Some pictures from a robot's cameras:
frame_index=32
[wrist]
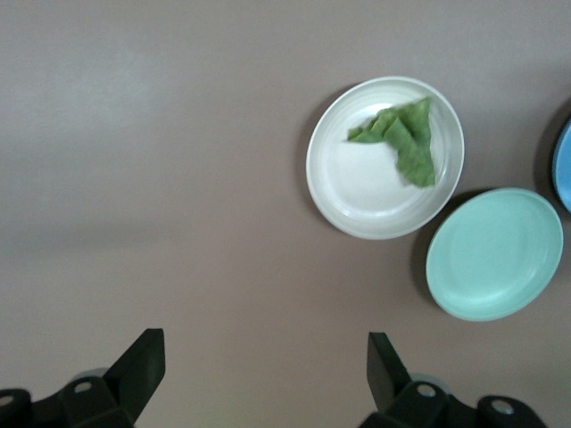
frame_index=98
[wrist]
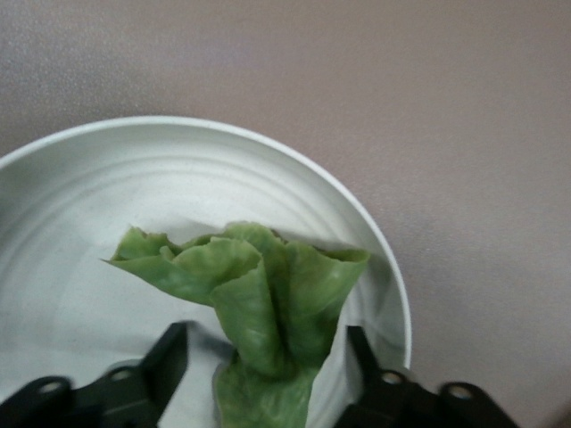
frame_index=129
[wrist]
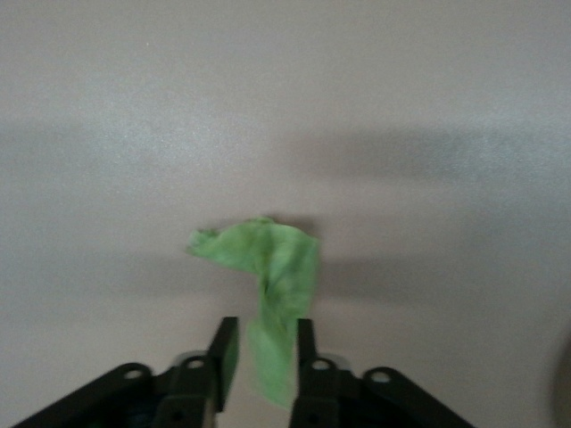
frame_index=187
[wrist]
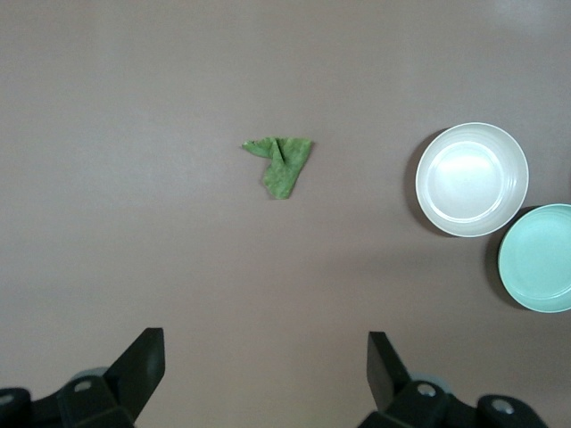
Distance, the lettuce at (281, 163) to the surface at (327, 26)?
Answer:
24.8 centimeters.
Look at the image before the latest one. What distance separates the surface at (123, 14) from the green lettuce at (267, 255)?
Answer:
17.4 centimeters.
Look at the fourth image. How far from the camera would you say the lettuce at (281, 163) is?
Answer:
60.0 centimeters.
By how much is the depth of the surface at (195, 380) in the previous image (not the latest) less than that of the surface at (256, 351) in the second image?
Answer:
2.7 centimeters.
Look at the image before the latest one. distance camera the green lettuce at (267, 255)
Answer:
21.1 centimeters.
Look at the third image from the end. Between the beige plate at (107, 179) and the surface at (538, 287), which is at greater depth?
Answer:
The surface at (538, 287).
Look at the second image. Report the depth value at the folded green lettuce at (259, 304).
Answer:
13.2 centimeters.
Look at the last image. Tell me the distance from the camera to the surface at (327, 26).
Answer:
59.1 centimeters.
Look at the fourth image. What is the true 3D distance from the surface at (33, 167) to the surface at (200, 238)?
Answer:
32.0 centimeters.
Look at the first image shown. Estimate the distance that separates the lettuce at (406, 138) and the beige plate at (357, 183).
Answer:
8.1 centimeters.
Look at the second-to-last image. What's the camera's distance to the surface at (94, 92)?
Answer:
22.2 centimeters.
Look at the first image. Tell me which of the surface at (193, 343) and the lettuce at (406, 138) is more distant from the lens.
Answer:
The surface at (193, 343).
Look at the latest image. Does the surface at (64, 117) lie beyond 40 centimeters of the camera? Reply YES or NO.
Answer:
YES.
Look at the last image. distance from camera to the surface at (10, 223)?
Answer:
61.6 centimeters.
